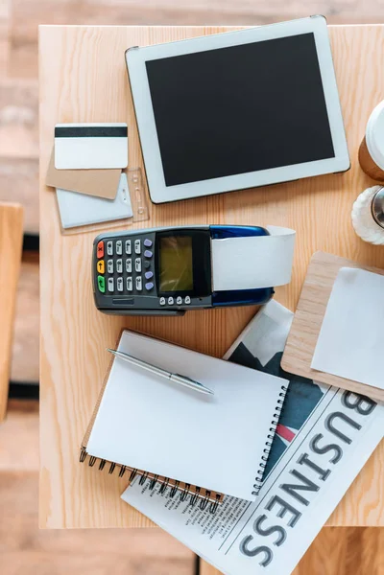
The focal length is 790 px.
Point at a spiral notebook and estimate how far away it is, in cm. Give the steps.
Location: (184, 421)
Edges: (96, 407), (271, 438)
Apparent span = sqrt((271 - 96)**2 + (438 - 407)**2) = 178 px
Real span ~ 21.2 cm
Depth = focal length * real span / apparent span = 790 * 21.2 / 178 = 94.1 cm
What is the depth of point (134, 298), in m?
0.898
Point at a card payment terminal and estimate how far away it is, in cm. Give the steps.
Location: (188, 267)
Edges: (92, 277), (292, 256)
Apparent span = sqrt((292 - 92)**2 + (277 - 256)**2) = 201 px
Real span ~ 22.5 cm
Depth = focal length * real span / apparent span = 790 * 22.5 / 201 = 88.4 cm
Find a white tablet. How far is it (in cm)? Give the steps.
Location: (237, 110)
Edges: (139, 127), (337, 91)
Apparent span = sqrt((337 - 139)**2 + (127 - 91)**2) = 201 px
Real span ~ 23.7 cm
Depth = focal length * real span / apparent span = 790 * 23.7 / 201 = 93.1 cm
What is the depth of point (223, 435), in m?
0.946
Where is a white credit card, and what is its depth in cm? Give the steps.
Location: (93, 206)
Edges: (59, 211), (130, 201)
Apparent span = sqrt((130 - 59)**2 + (211 - 201)**2) = 72 px
Real span ~ 8.6 cm
Depth = focal length * real span / apparent span = 790 * 8.6 / 72 = 94.4 cm
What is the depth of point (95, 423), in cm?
94.1
